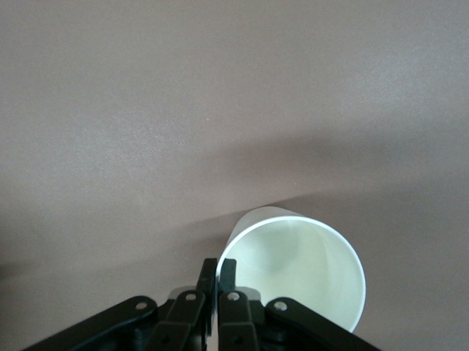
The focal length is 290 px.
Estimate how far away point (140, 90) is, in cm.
21.1
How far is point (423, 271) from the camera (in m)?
0.224
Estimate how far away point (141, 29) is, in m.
0.206
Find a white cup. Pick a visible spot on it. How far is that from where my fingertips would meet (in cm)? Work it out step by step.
Where the fingertips would meet: pixel (218, 285), depth ≈ 16.4 cm
White cup: pixel (289, 255), depth ≈ 22.0 cm
Ahead = object depth − fingertip depth = 22.0 − 16.4 = 5.6 cm
Right of the fingertips ≈ 5.1 cm
Down from the fingertips ≈ -0.2 cm
Total distance = √(ahead² + right² + down²) = √(5.6² + 5.1² + (-0.2)²) = 7.6 cm
